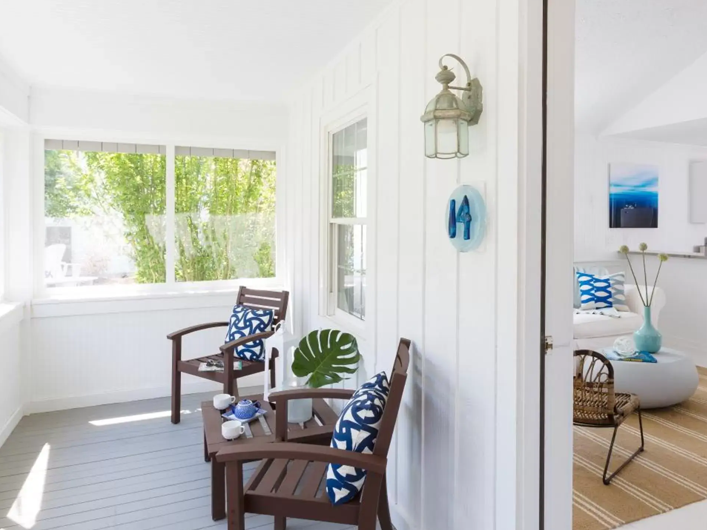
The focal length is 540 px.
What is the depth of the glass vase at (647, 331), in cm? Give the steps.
Endpoints: (647, 305), (647, 353)
Real size ~ 34.5 cm
Size in pixels = 353 - 305 = 48 px
Depth = focal length * real size / size in pixels = 540 * 34.5 / 48 = 388.1 cm
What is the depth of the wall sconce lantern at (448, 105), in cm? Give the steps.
Endpoints: (461, 57), (429, 158)
Real size ~ 38.0 cm
Size in pixels = sqrt((461 - 429)**2 + (158 - 57)**2) = 106 px
Depth = focal length * real size / size in pixels = 540 * 38.0 / 106 = 193.6 cm
